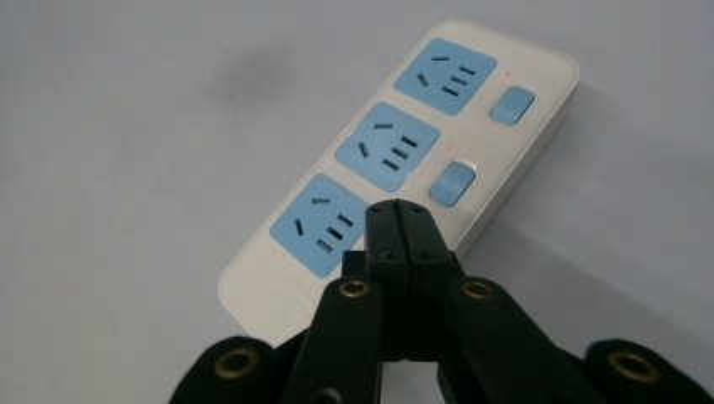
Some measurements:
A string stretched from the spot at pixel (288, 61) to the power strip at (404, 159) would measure 12.4 centimeters.
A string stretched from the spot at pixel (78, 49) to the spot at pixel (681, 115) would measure 41.0 centimeters.
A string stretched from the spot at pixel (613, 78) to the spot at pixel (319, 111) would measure 14.6 centimeters.
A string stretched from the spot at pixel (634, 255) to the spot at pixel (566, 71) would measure 7.6 centimeters.
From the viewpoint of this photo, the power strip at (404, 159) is 14.8 centimeters away.
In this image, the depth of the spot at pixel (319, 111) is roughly 20.6 centimeters.
